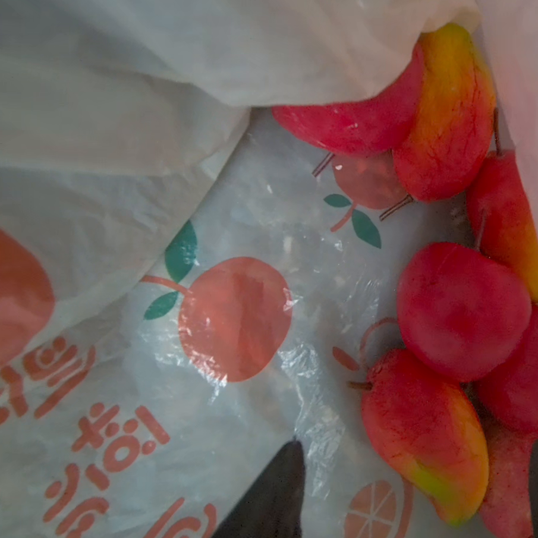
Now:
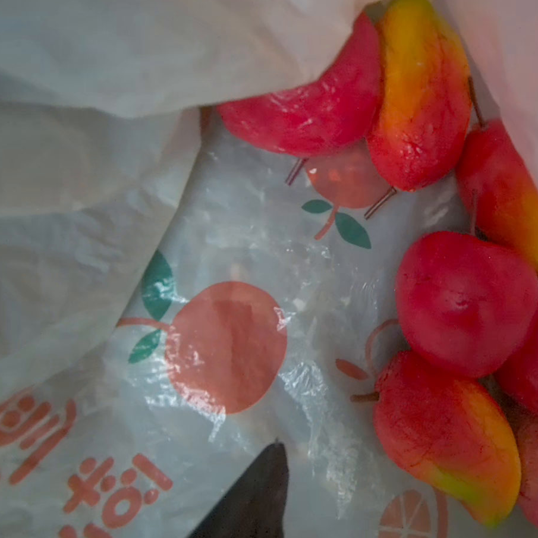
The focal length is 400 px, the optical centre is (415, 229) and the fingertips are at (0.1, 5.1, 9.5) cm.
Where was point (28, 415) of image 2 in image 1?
[60, 355]
